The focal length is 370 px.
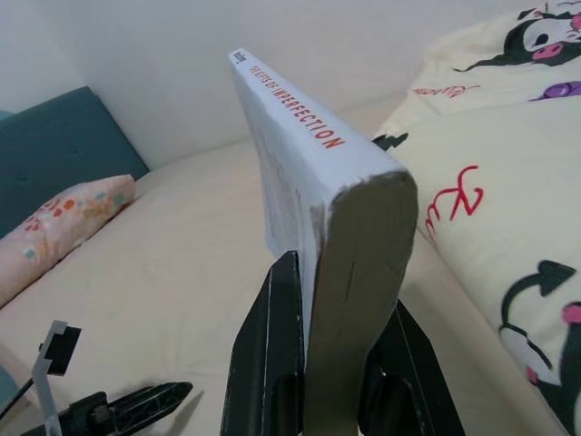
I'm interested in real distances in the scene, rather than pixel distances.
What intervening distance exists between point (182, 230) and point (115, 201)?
1.422 feet

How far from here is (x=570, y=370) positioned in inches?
6.47

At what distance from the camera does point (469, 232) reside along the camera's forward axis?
25.9cm

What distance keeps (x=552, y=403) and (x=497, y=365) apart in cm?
6.5

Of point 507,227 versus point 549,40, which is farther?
point 549,40

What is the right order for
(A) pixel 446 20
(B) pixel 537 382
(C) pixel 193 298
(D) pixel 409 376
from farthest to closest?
(A) pixel 446 20 → (C) pixel 193 298 → (B) pixel 537 382 → (D) pixel 409 376

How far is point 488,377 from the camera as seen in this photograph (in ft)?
0.782

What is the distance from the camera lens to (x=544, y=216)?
0.702 feet

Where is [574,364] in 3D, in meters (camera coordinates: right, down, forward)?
(0.126, 0.067, 0.162)

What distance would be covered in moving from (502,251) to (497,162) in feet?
0.287

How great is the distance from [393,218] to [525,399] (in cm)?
22.8

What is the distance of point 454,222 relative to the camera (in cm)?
27.8

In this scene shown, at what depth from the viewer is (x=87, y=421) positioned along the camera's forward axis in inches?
11.75

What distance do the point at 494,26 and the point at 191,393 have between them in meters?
0.864

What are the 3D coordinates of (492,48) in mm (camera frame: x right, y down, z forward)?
(414, -336, 746)

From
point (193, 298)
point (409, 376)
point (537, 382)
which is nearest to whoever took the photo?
point (409, 376)

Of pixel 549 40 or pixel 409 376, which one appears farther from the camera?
pixel 549 40

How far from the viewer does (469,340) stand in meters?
0.268

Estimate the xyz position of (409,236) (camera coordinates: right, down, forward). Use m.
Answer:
(0.020, 0.004, 0.062)

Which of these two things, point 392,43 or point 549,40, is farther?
point 392,43

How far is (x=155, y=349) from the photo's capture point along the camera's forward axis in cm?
48.1

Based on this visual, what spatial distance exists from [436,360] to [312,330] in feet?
0.078

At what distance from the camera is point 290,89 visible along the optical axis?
0.346ft
